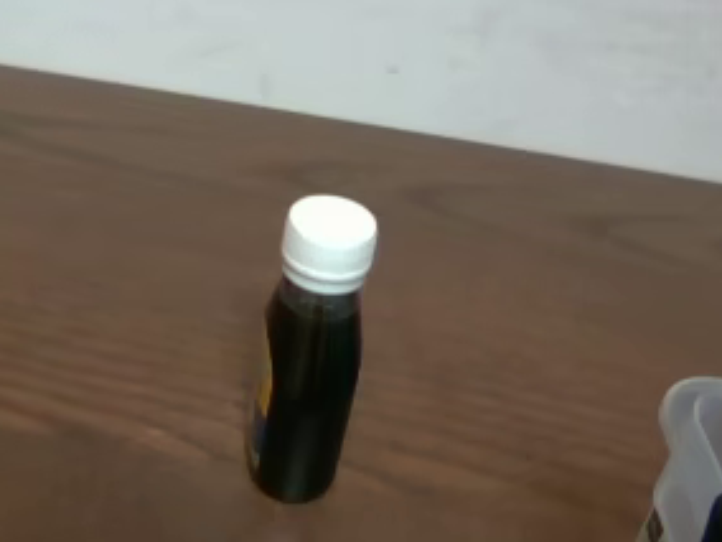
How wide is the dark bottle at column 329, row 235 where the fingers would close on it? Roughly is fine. About 3 cm
